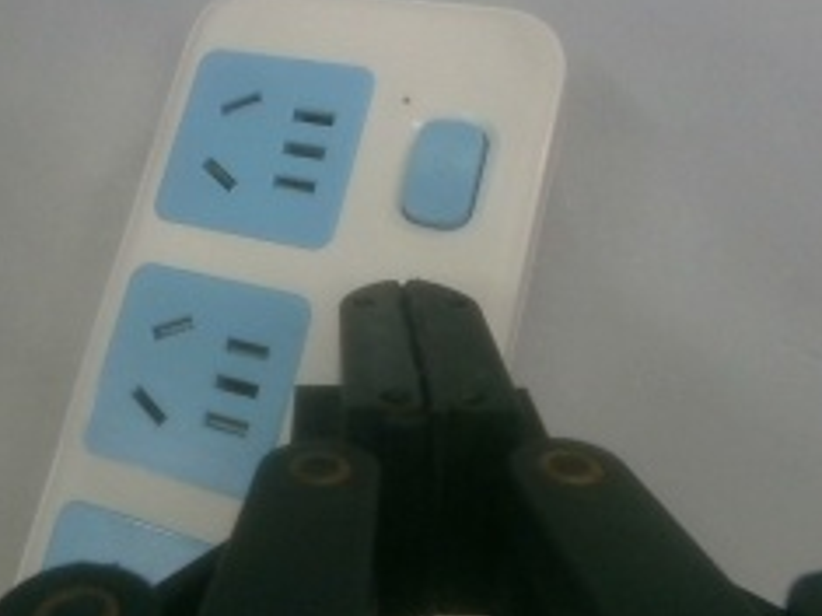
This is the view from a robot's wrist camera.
Input: How long is the blue switch at <445, 159> please? Give it in millimeters.
Output: 18 mm
Input: Roughly how far is the blue switch at <445, 159> from the power strip at <348, 166> in the actual scene? Give it in millimeters.
Output: 17 mm
Input: Camera-to-blue switch at <445, 159> range? Give it in millimeters.
Output: 126 mm
Input: How wide do my fingers need to spread to hold the blue switch at <445, 159>? Give it in millimeters.
Output: 12 mm
